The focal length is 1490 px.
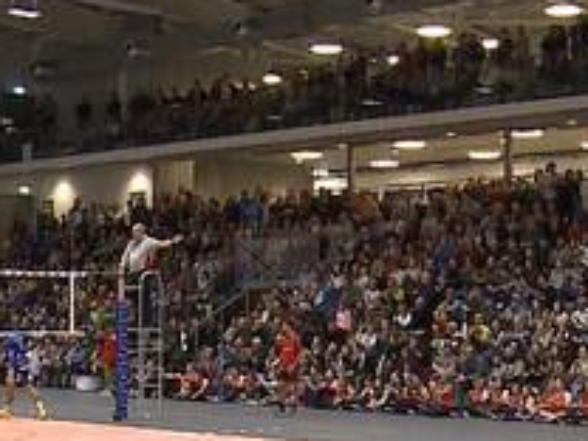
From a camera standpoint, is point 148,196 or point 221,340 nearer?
point 221,340

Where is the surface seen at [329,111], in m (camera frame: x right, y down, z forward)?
(0.87, -2.75, 38.26)

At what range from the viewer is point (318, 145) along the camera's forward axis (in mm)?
40276

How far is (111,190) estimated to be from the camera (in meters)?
46.1

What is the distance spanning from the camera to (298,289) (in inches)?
1404

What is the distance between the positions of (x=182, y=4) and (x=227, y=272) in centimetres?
818

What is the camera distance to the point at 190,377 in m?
33.2

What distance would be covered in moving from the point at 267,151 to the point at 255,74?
3.71 m

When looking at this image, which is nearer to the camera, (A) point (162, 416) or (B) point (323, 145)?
(A) point (162, 416)

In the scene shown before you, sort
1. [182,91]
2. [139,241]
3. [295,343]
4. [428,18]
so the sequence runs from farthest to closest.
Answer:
[182,91]
[428,18]
[295,343]
[139,241]

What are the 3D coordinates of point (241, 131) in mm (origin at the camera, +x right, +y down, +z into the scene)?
(-1427, -2397, 40506)

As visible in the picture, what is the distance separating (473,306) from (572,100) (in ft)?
17.4

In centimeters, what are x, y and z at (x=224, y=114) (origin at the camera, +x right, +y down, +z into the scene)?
(-191, -290, 4109)

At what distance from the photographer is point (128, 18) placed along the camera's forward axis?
44.5 m

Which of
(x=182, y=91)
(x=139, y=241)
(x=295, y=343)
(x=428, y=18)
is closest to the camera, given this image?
(x=139, y=241)

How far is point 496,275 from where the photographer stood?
1250 inches

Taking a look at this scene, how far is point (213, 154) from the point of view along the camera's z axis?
42.0 metres

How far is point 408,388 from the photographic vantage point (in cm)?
2956

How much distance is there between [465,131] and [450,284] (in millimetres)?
5497

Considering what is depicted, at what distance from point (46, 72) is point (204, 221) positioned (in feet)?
32.0

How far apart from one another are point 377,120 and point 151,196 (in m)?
10.6

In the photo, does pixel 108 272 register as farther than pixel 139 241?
Yes

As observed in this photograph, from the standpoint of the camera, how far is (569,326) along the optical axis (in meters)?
28.4
